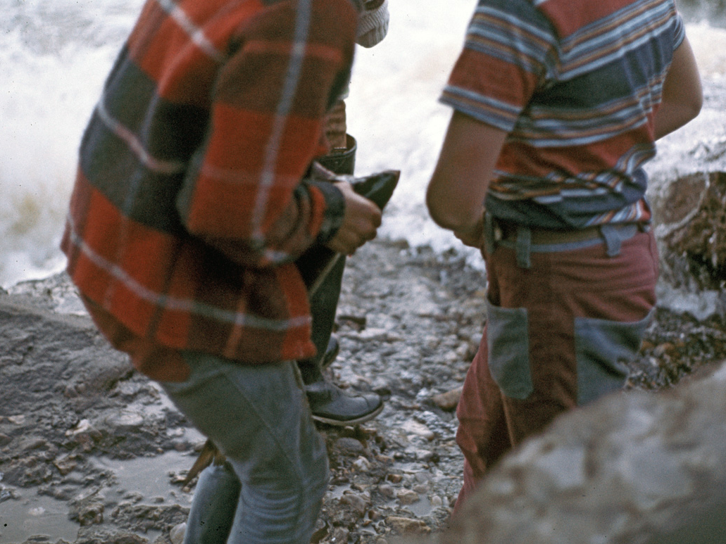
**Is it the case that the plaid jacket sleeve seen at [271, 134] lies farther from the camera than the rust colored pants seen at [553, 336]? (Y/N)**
N

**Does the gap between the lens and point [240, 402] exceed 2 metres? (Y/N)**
N

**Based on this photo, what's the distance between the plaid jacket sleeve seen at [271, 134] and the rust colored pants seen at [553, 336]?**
~0.58 metres

